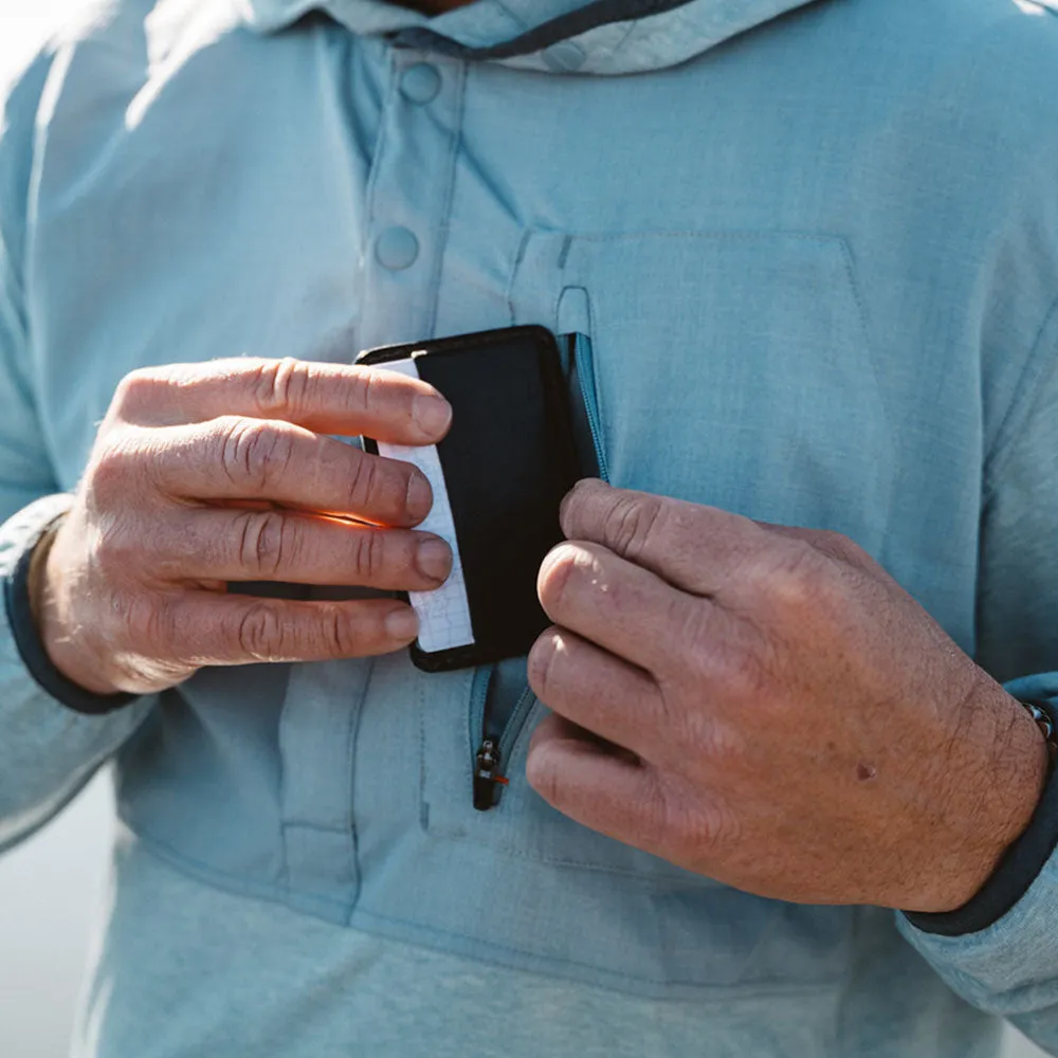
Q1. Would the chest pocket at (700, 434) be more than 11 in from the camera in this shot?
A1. yes

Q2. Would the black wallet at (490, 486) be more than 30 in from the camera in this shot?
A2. no

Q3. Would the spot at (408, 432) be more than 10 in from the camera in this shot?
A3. yes

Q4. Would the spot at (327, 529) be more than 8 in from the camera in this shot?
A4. yes

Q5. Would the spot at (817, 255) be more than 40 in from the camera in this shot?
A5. no

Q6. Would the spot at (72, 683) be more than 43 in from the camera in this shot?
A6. no

